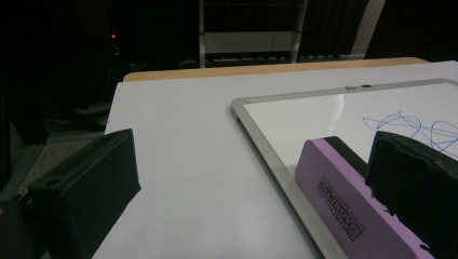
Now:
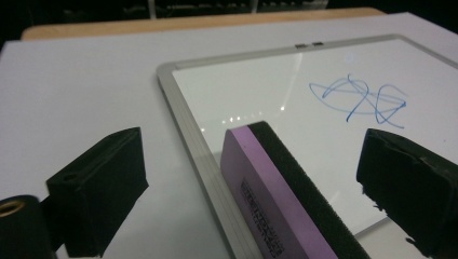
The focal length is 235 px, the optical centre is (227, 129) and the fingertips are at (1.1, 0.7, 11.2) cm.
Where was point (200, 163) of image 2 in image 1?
[277, 172]
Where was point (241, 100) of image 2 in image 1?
[304, 128]
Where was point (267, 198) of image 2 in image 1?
[347, 187]
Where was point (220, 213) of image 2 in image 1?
[299, 208]
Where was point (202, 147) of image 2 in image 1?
[277, 161]
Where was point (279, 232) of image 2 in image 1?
[360, 215]
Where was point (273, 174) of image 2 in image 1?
[350, 170]
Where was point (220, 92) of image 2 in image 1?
[286, 121]
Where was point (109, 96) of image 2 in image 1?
[194, 122]
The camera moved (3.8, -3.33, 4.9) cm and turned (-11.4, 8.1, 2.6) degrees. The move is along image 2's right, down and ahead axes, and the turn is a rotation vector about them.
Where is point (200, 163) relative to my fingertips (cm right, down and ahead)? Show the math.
In image 1: (277, 172)
Lens distortion: small
Corrected for the turn = (277, 172) rotated by (11.4, -8.1, -2.6) degrees = (243, 123)
Disparity in x = 243 - 200 = 43 px
Pixels from centre = 243 - 227 = 16 px
Depth = (focal length × move right - pixels from centre × move ahead) / disparity = (235 × 3.8 - 16 × 4.9) / 43 = (893 - 78.4) / 43 = 814.6 / 43 = 18.9 cm
Right of the camera = (x - centre x) × depth / focal length = (200 - 227) × 18.9 / 235 = -2.2 cm
Down from the camera = (y - centre y) × depth / focal length = (163 - 129) × 18.9 / 235 = 2.7 cm
Offset = (right, down, depth) - fingertips = (-2.2, 2.7, 18.9) - (1.1, 0.7, 11.2) = (-3.3, 2.0, 7.7) cm
Between the fingers? no
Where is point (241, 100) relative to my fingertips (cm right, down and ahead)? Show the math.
In image 1: (304, 128)
Lens distortion: small
Corrected for the turn = (304, 128) rotated by (11.4, -8.1, -2.6) degrees = (269, 79)
Disparity in x = 269 - 241 = 28 px
Pixels from centre = 269 - 227 = 42 px
Depth = (focal length × move right - pixels from centre × move ahead) / disparity = (235 × 3.8 - 42 × 4.9) / 28 = (893 - 205.8) / 28 = 687.2 / 28 = 24.5 cm
Right of the camera = (x - centre x) × depth / focal length = (241 - 227) × 24.5 / 235 = 1.5 cm
Down from the camera = (y - centre y) × depth / focal length = (100 - 129) × 24.5 / 235 = -3.0 cm
Offset = (right, down, depth) - fingertips = (1.5, -3.0, 24.5) - (1.1, 0.7, 11.2) = (0.4, -3.7, 13.3) cm
Between the fingers? no
